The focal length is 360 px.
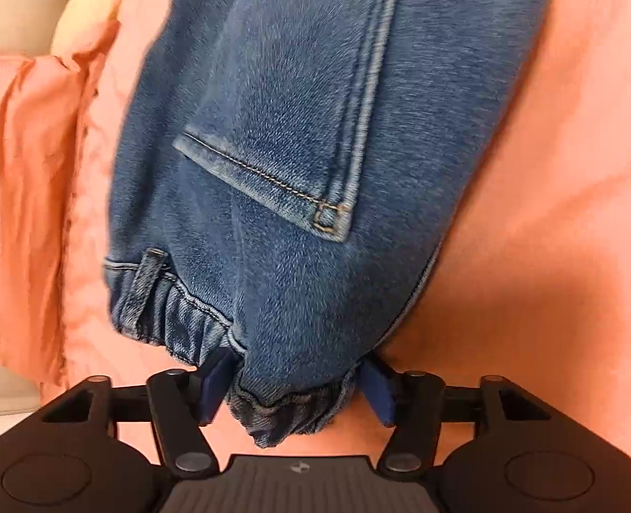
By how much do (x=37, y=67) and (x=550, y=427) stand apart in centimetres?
65.2

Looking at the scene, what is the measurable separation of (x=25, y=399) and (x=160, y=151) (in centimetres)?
91.1

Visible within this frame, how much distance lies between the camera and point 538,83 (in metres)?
0.119

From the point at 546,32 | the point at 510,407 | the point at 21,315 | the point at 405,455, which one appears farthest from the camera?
the point at 21,315

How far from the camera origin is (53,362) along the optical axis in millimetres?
501

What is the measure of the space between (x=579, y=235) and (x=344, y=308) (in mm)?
102

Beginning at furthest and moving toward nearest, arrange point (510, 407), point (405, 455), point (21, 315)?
point (21, 315) → point (510, 407) → point (405, 455)

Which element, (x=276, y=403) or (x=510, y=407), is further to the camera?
(x=276, y=403)

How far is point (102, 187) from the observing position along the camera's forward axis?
0.364 m

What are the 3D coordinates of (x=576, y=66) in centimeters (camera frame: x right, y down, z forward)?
(11.5, -8.5, 10.8)

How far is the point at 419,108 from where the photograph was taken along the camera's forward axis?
107 mm

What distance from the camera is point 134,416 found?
0.084 m

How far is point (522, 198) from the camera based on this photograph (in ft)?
0.423

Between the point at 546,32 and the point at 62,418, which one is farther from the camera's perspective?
the point at 546,32

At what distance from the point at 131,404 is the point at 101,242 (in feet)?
1.164

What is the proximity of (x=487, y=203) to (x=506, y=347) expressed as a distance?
0.205 ft

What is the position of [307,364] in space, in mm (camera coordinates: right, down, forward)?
(-3, 39, 123)

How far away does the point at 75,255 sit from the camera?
433mm

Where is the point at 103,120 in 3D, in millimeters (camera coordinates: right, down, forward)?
(-266, -178, 369)

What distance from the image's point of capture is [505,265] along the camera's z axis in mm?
134

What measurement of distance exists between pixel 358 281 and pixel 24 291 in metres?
0.579

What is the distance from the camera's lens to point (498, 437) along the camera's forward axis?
0.062m

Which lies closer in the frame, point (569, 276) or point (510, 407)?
point (510, 407)
